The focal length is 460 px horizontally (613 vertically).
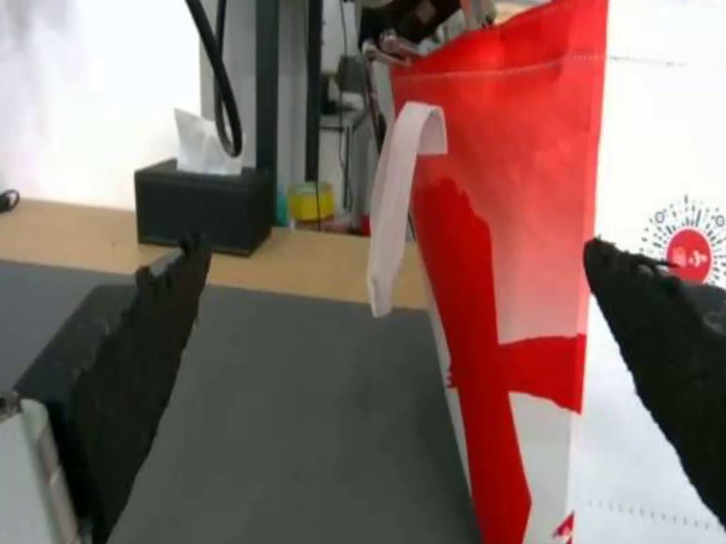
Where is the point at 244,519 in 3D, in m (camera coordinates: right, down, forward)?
(-0.091, 0.142, 0.355)

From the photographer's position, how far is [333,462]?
1.341ft

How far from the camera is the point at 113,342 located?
0.271ft

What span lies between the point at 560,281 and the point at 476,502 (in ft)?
0.473

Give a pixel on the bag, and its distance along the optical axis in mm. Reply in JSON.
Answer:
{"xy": [664, 145], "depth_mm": 213}

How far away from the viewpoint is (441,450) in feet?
1.408

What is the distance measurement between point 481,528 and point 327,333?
0.304 metres

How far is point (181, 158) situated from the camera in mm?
805

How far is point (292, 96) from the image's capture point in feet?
4.475

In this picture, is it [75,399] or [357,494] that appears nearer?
[75,399]

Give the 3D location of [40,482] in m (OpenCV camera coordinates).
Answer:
(-0.044, 0.022, 0.063)

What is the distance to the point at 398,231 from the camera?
0.288m

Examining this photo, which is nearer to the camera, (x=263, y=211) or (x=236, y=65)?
(x=263, y=211)

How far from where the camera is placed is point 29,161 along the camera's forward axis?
3.141 ft

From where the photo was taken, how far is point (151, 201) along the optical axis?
76.8 centimetres

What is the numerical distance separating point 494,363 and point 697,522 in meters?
0.114

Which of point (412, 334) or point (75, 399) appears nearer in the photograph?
point (75, 399)

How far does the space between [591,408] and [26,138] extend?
3.673ft
